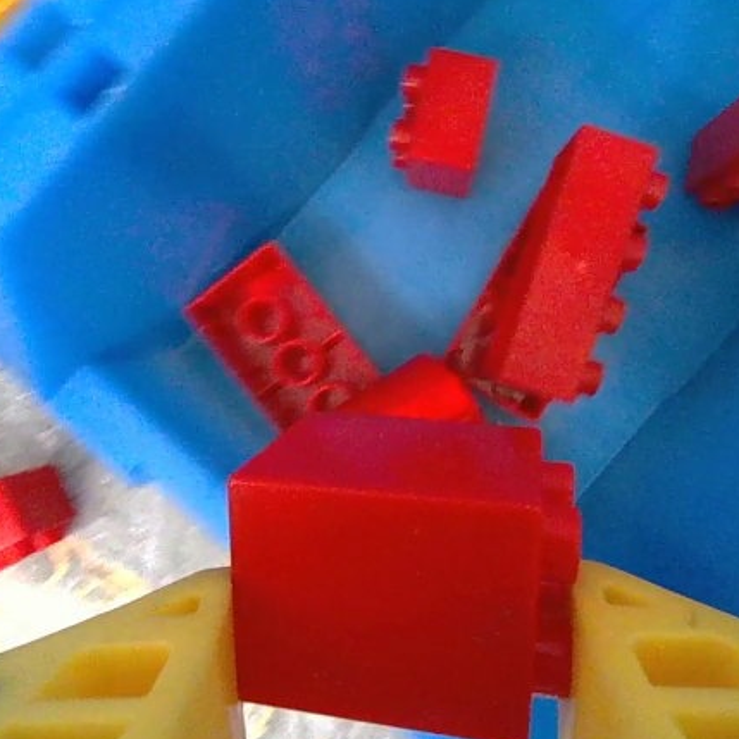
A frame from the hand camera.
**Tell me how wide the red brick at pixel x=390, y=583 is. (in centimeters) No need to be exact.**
4 centimeters

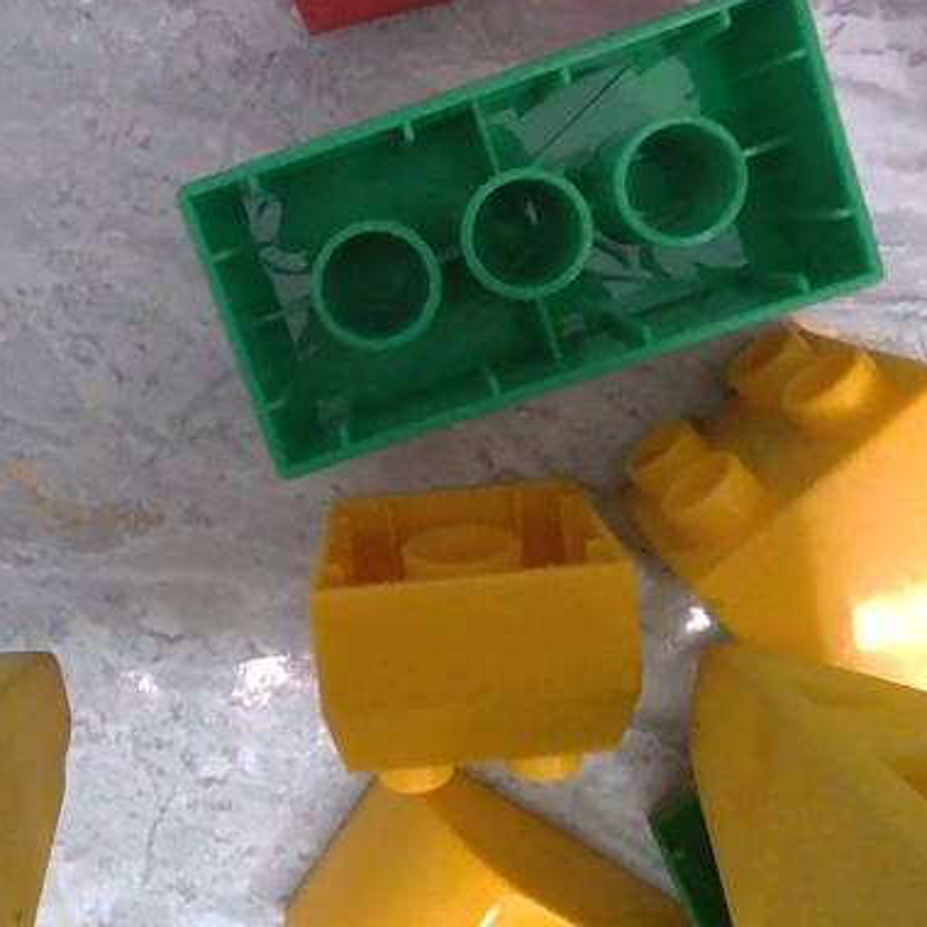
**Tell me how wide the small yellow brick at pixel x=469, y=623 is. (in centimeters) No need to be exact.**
3 centimeters

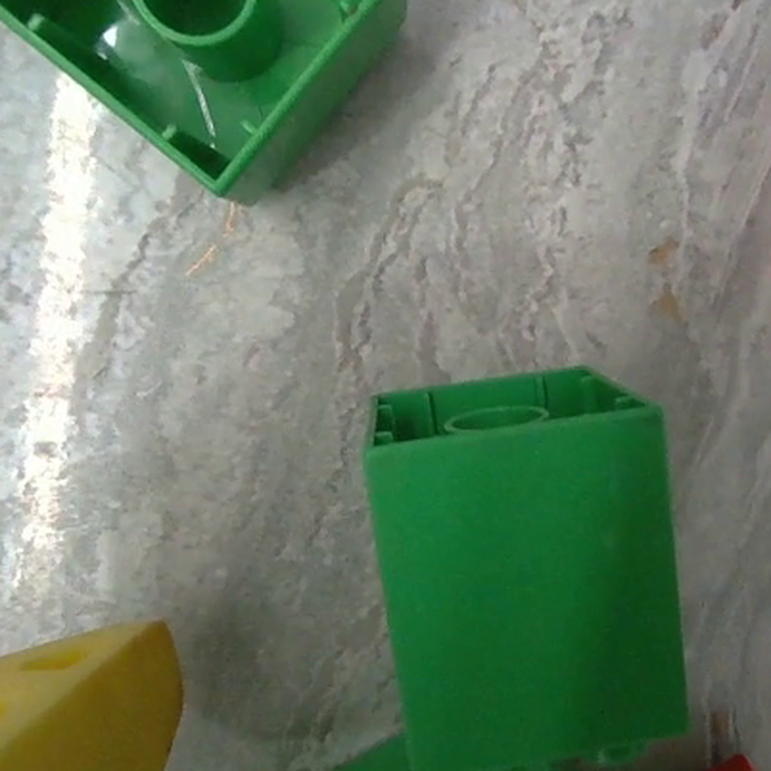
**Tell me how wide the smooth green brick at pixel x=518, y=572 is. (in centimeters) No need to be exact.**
3 centimeters

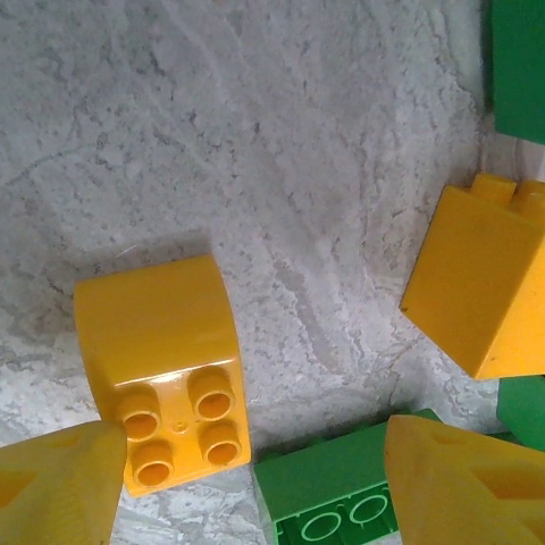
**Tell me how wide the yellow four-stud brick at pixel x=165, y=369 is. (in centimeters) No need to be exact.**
3 centimeters

